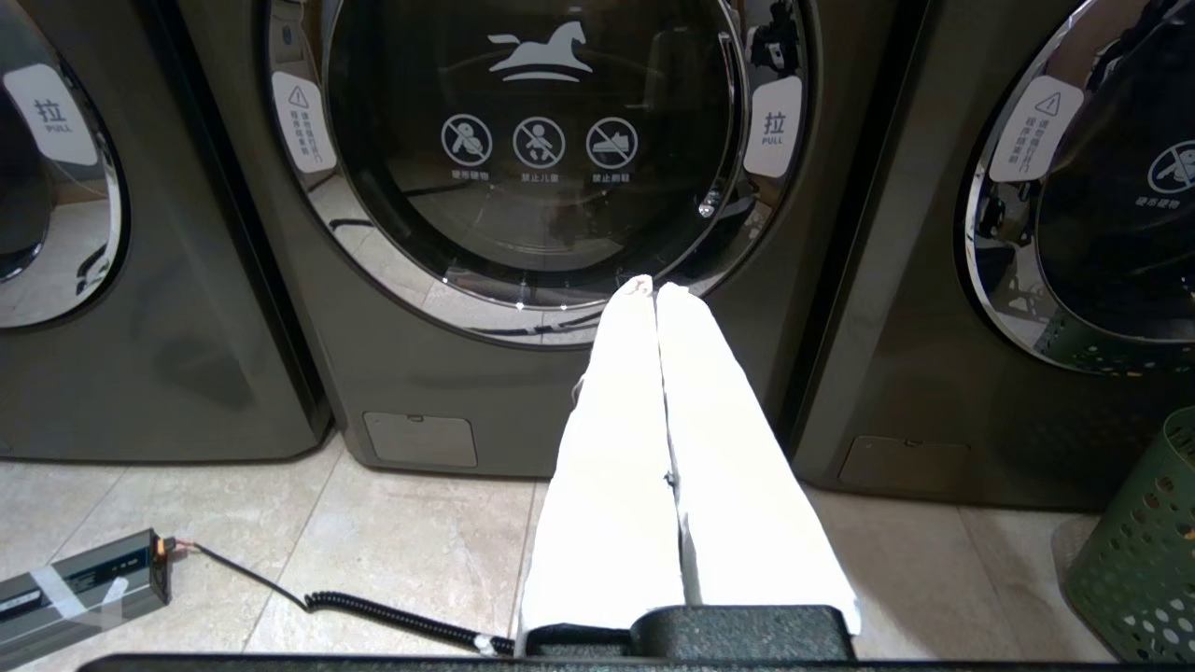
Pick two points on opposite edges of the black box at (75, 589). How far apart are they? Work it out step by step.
Actual size ~ 11.1 cm
Edge pixels: (64, 559), (92, 635)
Apparent size = sqrt((92 - 64)**2 + (635 - 559)**2) = 81 px
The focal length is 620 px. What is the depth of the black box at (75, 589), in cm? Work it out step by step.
Depth = focal length * actual size / apparent size = 620 * 11.1 / 81 = 85.0 cm
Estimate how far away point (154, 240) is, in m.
0.729
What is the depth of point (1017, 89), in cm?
56.4
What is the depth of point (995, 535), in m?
0.920
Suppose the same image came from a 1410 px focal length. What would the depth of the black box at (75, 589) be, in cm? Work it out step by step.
Depth = focal length * actual size / apparent size = 1410 * 11.1 / 81 = 193.2 cm
